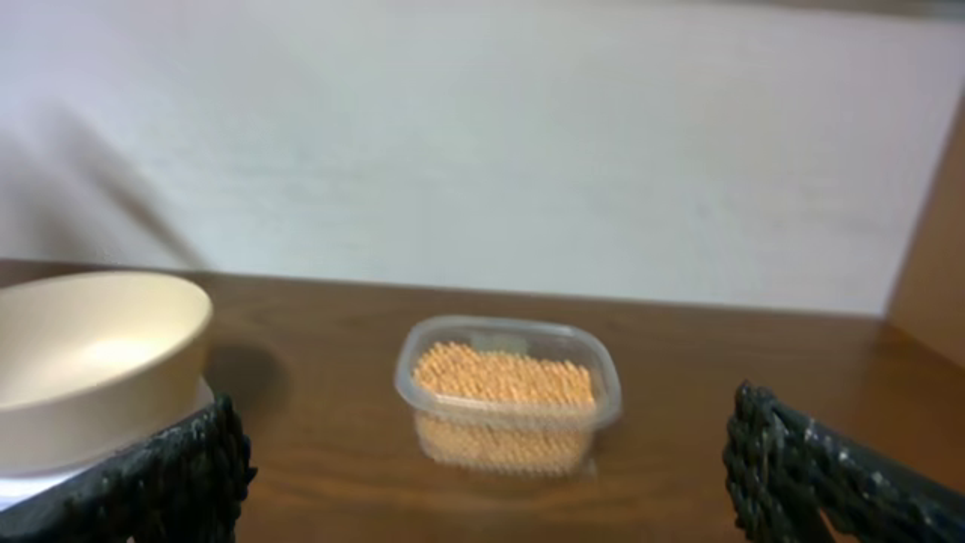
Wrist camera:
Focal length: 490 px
end effector to the bowl @ (x=101, y=331) axial ... 9.7 in
the bowl @ (x=101, y=331) L-R distance from jaws ... left: 11.5 in
